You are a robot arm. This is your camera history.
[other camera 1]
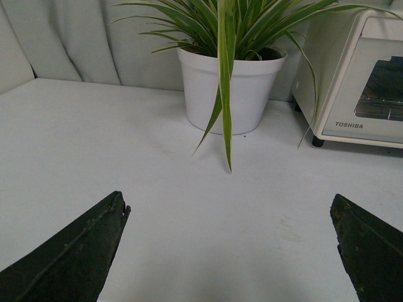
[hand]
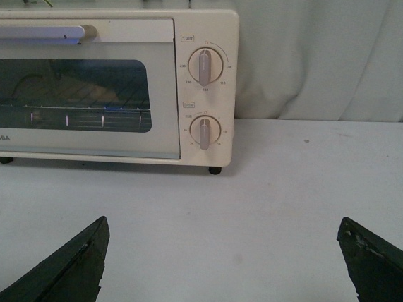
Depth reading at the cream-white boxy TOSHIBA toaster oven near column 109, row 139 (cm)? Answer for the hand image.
That's 35 cm.
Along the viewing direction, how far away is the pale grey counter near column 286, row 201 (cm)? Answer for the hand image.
Roughly 35 cm from the viewpoint.
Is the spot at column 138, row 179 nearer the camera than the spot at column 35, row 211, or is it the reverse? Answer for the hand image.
The spot at column 35, row 211 is closer to the camera.
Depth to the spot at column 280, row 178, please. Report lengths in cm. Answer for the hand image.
I'd say 39 cm.
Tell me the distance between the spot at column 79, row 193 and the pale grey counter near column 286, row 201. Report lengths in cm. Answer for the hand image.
Roughly 26 cm.
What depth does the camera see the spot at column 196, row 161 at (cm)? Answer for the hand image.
That's 35 cm.
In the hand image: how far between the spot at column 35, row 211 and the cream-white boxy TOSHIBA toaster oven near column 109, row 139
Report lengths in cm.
The distance is about 12 cm.
